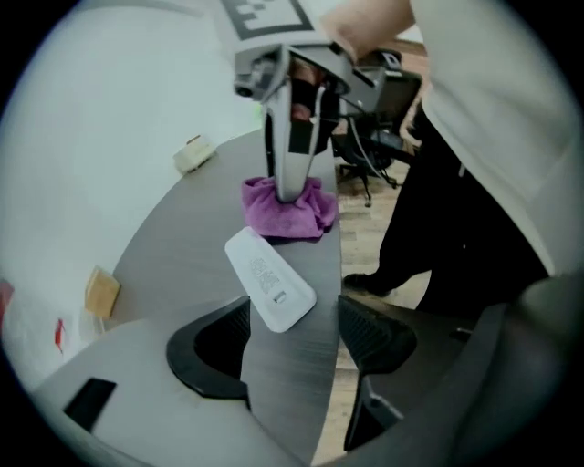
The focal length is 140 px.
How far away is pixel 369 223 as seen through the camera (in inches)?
39.55

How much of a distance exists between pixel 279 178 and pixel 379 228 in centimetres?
107.3

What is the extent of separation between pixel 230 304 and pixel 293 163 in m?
0.109

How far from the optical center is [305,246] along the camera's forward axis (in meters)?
0.154

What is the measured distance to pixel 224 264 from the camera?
170mm

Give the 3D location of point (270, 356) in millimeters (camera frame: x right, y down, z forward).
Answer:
(-21, 109, 94)

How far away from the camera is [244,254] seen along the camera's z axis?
157 mm

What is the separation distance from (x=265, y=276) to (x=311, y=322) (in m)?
0.062

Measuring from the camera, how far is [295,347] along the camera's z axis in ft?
0.313

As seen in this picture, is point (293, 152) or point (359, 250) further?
point (359, 250)

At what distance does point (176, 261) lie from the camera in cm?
20.2

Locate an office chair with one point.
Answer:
[383, 91]

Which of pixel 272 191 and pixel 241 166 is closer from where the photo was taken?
pixel 272 191

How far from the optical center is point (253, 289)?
130 mm

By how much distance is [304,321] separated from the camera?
107 mm

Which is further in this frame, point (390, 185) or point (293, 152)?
point (390, 185)

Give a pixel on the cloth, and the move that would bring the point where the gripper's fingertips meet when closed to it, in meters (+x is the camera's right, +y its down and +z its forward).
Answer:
(288, 208), offset (-0.014, -0.076, 0.027)

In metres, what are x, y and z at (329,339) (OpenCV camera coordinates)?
(0.029, 0.088, 0.093)

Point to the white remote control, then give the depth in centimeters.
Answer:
[271,278], 13.2 centimeters

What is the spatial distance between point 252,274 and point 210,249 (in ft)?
0.341
